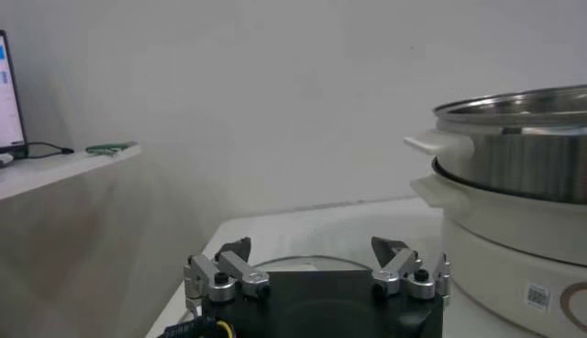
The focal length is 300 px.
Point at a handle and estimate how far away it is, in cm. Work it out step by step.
Pixel: (435, 142)
Endpoints: (406, 137), (474, 149)
Span in pixels = √((474 - 406)² + (149 - 137)²) = 69 px
Actual span ≈ 7.6 cm
Distance from the camera = focal length × actual span / span in pixels = 300 × 7.6 / 69 = 33.0 cm
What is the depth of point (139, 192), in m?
0.738
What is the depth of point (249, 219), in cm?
70.2
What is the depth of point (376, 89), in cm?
63.9
